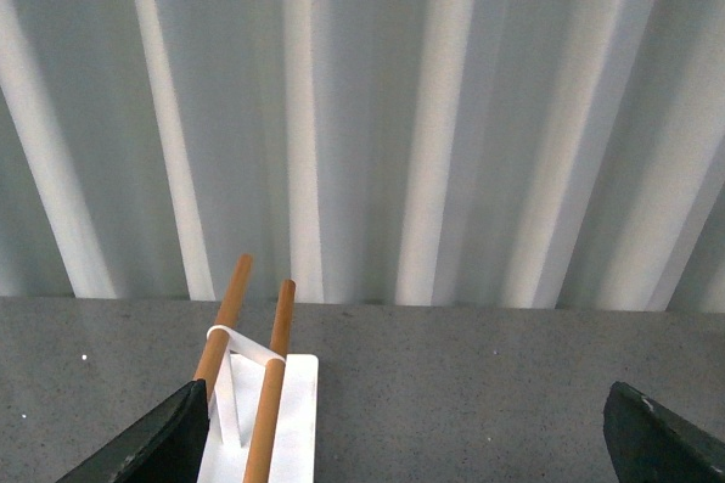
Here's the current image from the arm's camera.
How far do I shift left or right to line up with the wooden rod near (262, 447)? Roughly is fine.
Left: 7 centimeters
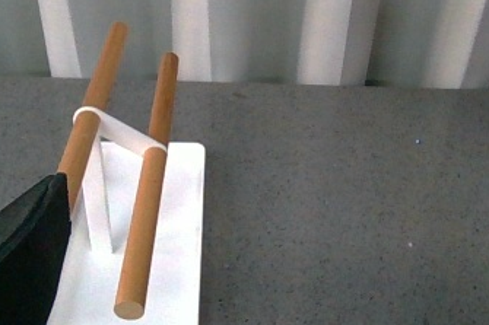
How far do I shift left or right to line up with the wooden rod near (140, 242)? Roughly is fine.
Left: 6 centimeters
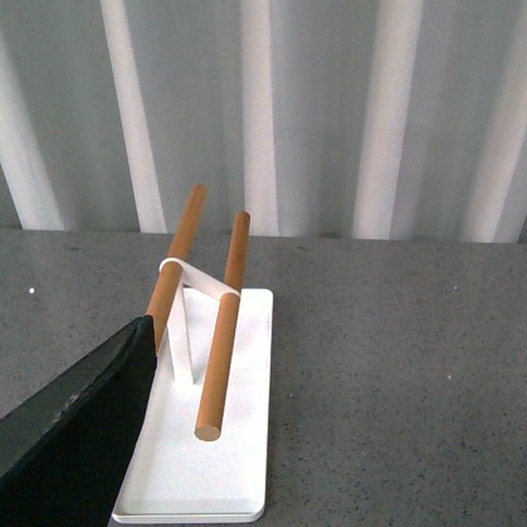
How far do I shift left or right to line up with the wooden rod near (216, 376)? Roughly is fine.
Left: 6 centimeters
